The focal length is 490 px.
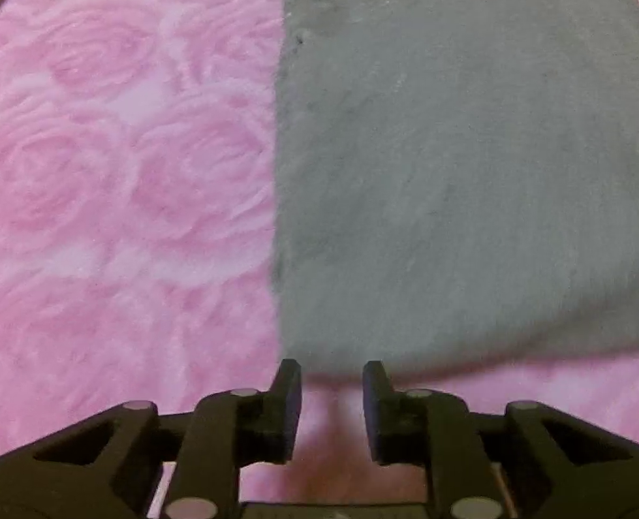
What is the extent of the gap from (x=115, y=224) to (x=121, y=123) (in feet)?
0.232

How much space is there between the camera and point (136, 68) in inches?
11.54

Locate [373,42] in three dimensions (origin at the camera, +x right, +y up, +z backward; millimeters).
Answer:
(26, 106, -219)

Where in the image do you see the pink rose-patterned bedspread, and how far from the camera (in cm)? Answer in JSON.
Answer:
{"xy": [55, 179], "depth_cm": 26.6}

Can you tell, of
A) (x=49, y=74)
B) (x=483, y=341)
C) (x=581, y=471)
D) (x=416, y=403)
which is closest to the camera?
(x=581, y=471)

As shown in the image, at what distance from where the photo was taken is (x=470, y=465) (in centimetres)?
7.1

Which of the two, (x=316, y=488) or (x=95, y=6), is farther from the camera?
(x=95, y=6)

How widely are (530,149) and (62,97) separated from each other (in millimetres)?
294

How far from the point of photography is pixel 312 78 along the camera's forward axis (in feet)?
0.707

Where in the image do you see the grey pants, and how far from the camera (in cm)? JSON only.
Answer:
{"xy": [467, 133], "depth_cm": 20.4}

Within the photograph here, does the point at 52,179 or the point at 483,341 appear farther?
the point at 52,179

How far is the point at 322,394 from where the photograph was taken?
21.1cm

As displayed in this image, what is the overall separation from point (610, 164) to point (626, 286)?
0.062 meters

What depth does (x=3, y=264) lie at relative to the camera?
247 mm

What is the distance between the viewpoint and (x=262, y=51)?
29.1 cm

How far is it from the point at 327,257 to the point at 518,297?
8.0 cm

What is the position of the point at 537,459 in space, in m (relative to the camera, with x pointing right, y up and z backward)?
(0.035, -0.033, -0.069)

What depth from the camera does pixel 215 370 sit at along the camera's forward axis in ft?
0.718

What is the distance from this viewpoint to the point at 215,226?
0.249m
